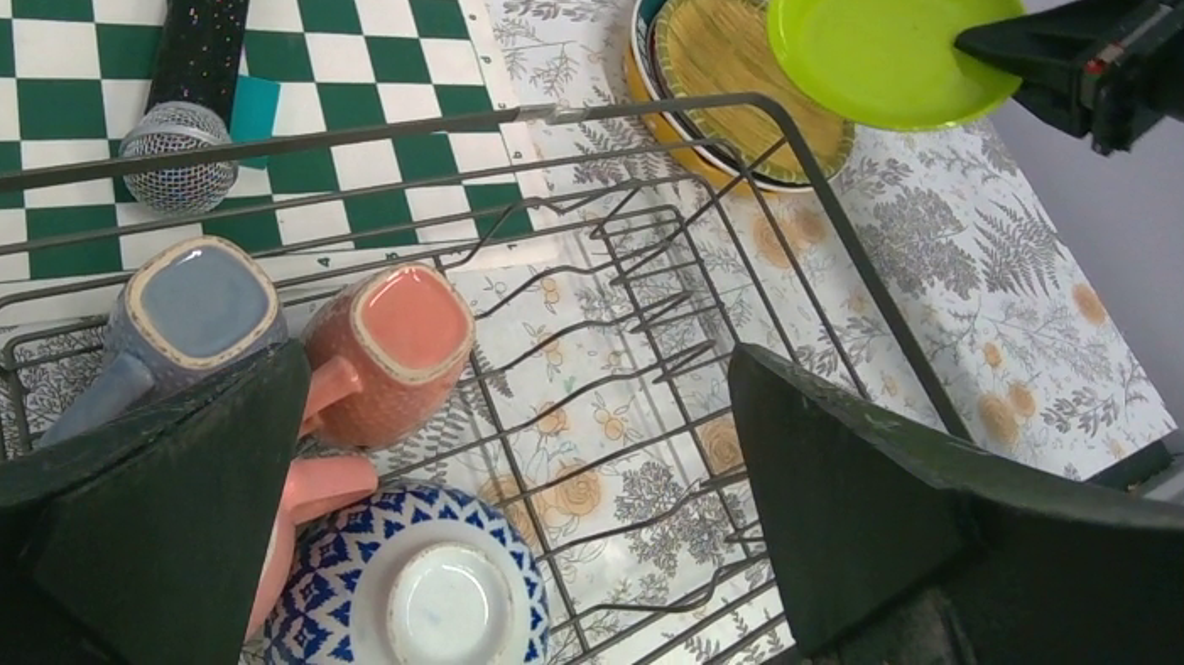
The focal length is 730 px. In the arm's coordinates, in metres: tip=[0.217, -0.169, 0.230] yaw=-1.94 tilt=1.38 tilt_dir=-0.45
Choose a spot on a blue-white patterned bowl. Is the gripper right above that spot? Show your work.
Blue-white patterned bowl: pixel (412, 584)
Going straight down, the gripper lands at: (358, 492)
Error right in the picture ≈ 0.021 m
Error up in the picture ≈ -0.032 m
Picture right, in the arm's axes = (cos(yaw), sin(yaw)) = (cos(-1.94), sin(-1.94)) = (-0.361, -0.933)
Picture up, in the arm's axes = (-sin(yaw), cos(yaw)) = (0.933, -0.361)
Move = error right * picture right + error up * picture up = 0.021 * (-0.361, -0.933) + (-0.032) * (0.933, -0.361) = (-0.037, -0.008) m
Target = tip + move = (0.217, -0.169) + (-0.037, -0.008) = (0.180, -0.177) m
Distance to move = sqrt((-0.037)^2 + (-0.008)^2) = 0.038 m
Lined up (within 0.02 m)? 0.038 >= 0.02, so no
